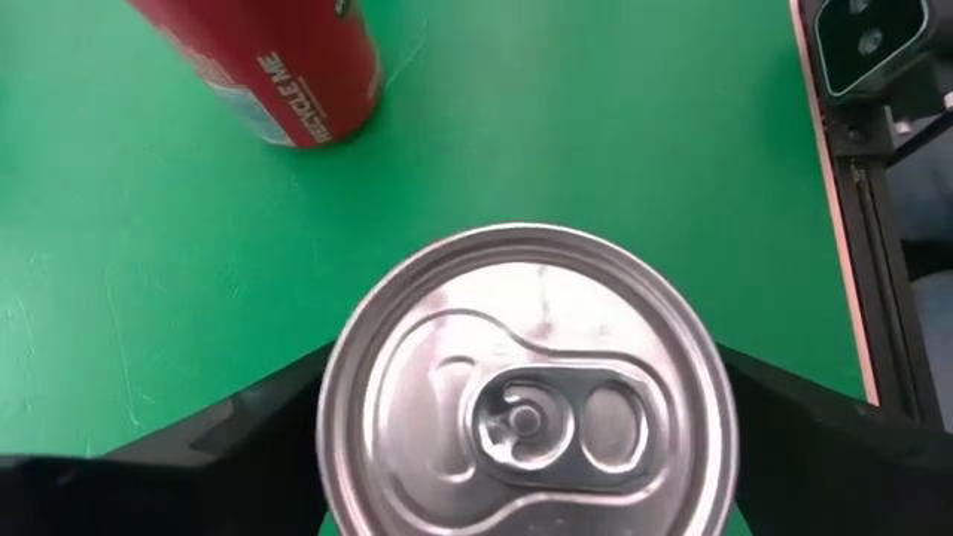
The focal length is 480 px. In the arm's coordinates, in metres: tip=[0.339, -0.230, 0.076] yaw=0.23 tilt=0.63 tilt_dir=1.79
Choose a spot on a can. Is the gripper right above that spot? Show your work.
Can: at (527, 402)
Going straight down, the gripper lands at: (525, 356)
Offset right in the picture ≈ -0.004 m
Offset up in the picture ≈ -0.011 m
Picture right, in the arm's axes = (cos(yaw), sin(yaw)) = (cos(0.23), sin(0.23)) = (0.974, 0.228)
Picture up, in the arm's axes = (-sin(yaw), cos(yaw)) = (-0.228, 0.974)
Move = offset right × picture right + offset up × picture up = -0.004 × (0.974, 0.228) + (-0.011) × (-0.228, 0.974) = (-0.001, -0.012) m
Goal = tip + move = (0.339, -0.230) + (-0.001, -0.012) = (0.338, -0.242) m
Distance to move = √((-0.001)² + (-0.012)²) = 0.012 m
Lined up (within 0.02 m)? 0.012 < 0.02, so yes
